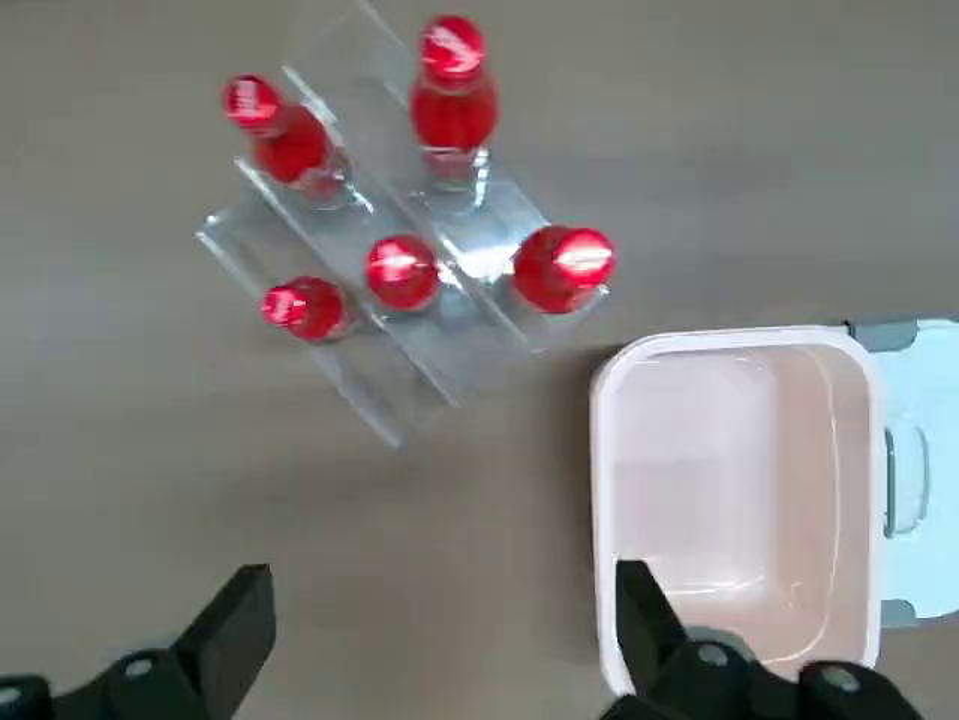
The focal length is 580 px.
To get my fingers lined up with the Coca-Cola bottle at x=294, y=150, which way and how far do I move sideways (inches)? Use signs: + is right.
-4.3
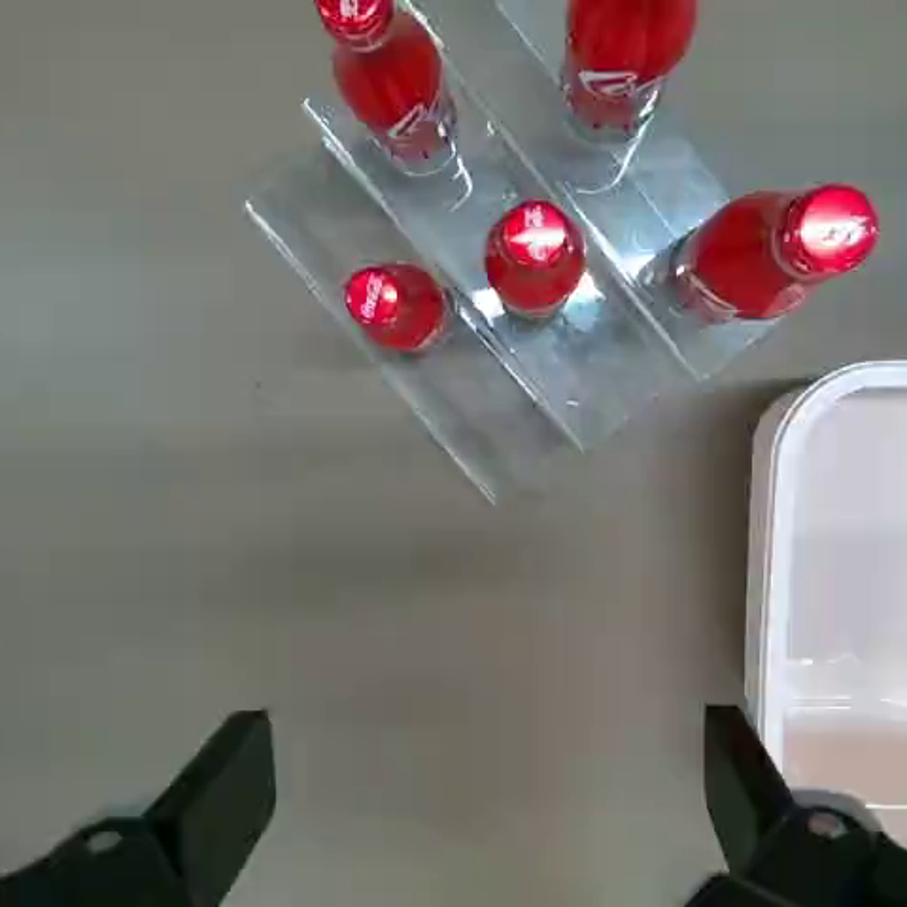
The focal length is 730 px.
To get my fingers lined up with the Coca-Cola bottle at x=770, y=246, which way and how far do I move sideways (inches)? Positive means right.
+3.5
